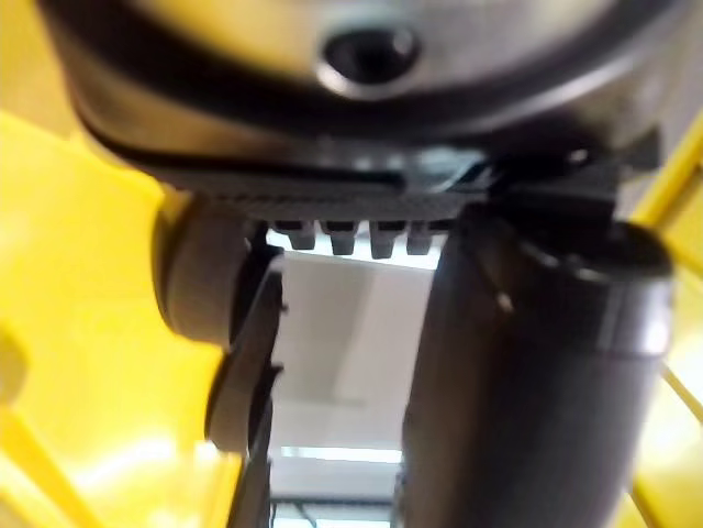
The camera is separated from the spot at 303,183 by 0.064 meters.
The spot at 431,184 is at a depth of 0.060 meters.
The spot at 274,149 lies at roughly 0.052 meters from the camera.
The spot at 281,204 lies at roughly 0.072 meters from the camera.
